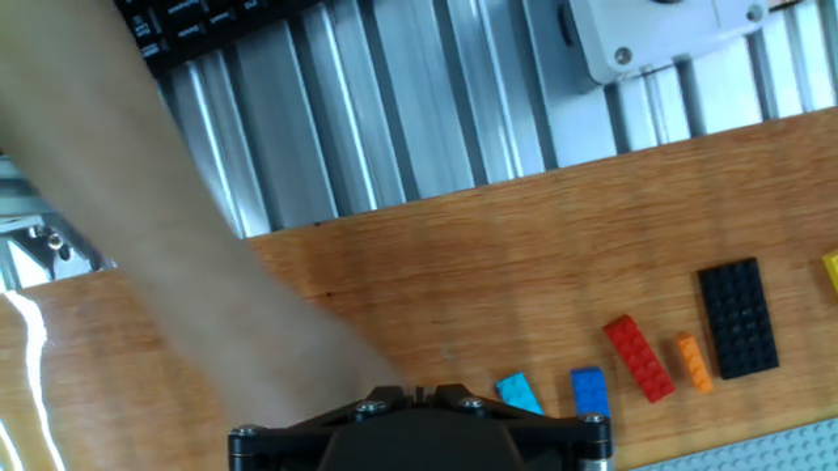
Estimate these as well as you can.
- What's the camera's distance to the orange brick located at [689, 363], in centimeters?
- Roughly 32.6 centimeters.
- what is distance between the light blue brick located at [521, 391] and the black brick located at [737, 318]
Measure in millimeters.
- 126 millimeters
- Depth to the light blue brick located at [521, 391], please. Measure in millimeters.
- It's about 336 millimeters away.
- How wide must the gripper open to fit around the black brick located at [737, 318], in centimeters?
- Around 3.3 centimeters across.
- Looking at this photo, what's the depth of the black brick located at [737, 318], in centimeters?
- About 32.8 centimeters from the camera.
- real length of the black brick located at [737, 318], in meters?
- That's around 0.063 meters.
